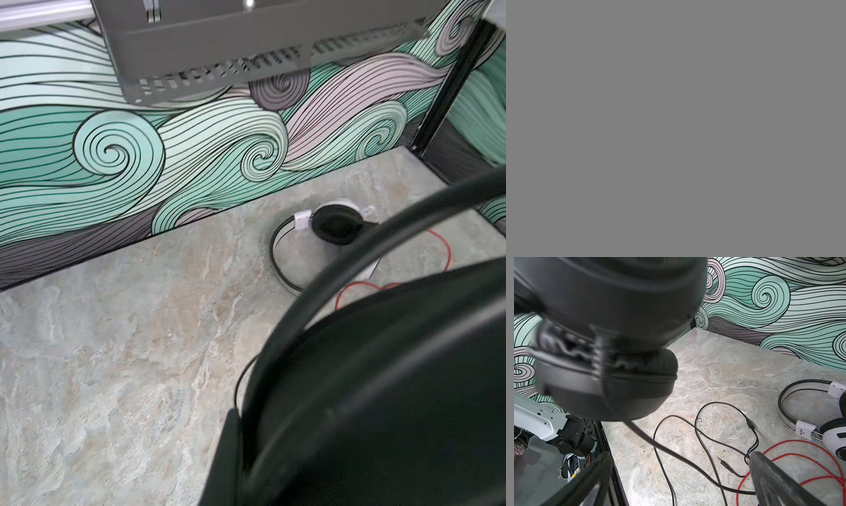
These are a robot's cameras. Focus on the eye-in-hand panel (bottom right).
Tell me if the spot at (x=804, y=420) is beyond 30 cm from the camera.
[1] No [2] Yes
[2]
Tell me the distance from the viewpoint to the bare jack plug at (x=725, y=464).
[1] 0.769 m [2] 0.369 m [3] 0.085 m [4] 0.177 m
[2]
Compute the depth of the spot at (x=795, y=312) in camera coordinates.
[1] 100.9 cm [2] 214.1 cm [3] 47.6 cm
[3]
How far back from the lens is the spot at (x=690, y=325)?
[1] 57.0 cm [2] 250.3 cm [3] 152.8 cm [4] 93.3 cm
[4]
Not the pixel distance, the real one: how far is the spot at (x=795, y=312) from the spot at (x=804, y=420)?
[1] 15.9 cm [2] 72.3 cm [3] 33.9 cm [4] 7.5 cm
[3]
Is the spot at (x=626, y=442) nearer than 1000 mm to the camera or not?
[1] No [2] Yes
[2]
